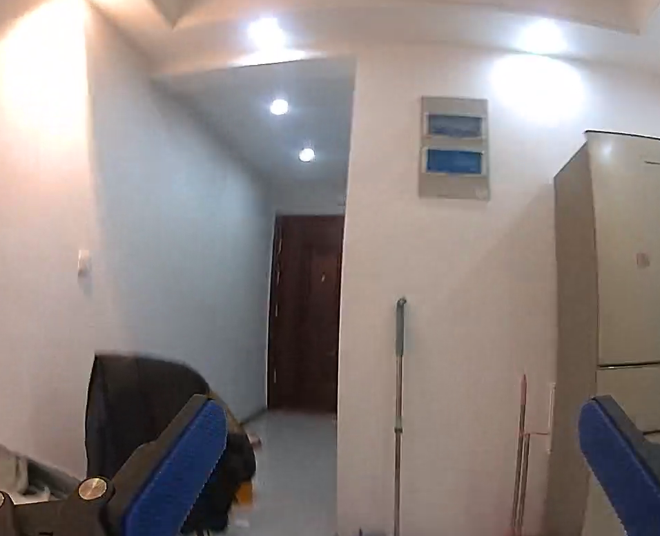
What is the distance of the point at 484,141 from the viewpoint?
1.78m

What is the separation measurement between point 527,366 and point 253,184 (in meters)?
3.20

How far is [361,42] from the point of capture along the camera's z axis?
1.97 meters

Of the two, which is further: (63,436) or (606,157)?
(63,436)

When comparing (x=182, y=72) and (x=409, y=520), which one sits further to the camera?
(x=182, y=72)

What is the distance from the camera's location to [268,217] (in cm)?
461.1

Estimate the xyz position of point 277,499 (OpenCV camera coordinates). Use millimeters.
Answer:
(-352, 1337, 2220)

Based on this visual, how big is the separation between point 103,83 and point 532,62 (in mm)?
2190

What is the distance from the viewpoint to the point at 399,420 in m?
1.67

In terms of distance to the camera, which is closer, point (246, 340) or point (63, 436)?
point (63, 436)

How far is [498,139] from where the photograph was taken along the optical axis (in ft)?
5.82

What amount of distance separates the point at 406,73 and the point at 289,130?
1398 mm

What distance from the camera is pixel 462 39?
181.7 centimetres

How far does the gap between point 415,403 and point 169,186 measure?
2.02 metres

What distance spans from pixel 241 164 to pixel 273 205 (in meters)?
1.00

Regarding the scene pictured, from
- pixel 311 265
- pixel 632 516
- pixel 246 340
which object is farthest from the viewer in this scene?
pixel 311 265

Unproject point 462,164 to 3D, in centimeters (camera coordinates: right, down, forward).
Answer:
(57.9, -46.8, 178.9)

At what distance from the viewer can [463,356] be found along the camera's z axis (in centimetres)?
167.5

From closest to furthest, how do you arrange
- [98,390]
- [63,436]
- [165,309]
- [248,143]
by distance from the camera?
[98,390]
[63,436]
[165,309]
[248,143]

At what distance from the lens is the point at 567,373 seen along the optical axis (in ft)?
4.67

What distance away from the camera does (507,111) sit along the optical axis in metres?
1.78

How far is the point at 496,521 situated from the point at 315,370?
2992mm

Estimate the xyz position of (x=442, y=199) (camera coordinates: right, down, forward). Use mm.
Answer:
(484, -302, 1790)
